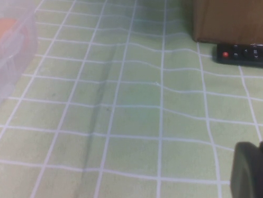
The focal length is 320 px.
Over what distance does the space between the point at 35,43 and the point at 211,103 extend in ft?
0.745

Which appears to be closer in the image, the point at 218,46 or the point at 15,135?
the point at 15,135

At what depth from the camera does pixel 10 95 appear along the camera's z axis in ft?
1.125

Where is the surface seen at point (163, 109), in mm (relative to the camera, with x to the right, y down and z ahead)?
(33, 11, 330)

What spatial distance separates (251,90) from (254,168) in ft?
0.951

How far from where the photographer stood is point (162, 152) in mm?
285

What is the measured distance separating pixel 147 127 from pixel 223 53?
0.535 ft

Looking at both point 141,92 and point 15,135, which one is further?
point 141,92

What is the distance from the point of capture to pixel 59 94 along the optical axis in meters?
0.346

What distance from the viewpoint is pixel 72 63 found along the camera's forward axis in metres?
0.391

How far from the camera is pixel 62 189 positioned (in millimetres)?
255

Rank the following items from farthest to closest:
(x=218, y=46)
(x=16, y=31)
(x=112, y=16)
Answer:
(x=112, y=16)
(x=218, y=46)
(x=16, y=31)

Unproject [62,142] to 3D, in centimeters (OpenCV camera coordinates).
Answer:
(-6.3, 4.0, 29.3)

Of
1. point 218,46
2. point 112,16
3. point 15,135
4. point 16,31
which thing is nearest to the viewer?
point 15,135

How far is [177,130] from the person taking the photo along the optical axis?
1.008 ft

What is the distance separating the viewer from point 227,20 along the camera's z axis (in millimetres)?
412

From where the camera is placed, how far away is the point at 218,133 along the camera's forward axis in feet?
0.999

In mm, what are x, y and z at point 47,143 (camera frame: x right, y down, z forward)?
(-76, 40, 293)

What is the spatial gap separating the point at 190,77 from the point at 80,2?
248mm

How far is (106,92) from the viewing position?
351 mm

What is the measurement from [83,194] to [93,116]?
9.1 cm

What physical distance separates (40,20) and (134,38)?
0.146 meters

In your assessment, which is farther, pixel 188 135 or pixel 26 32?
pixel 26 32
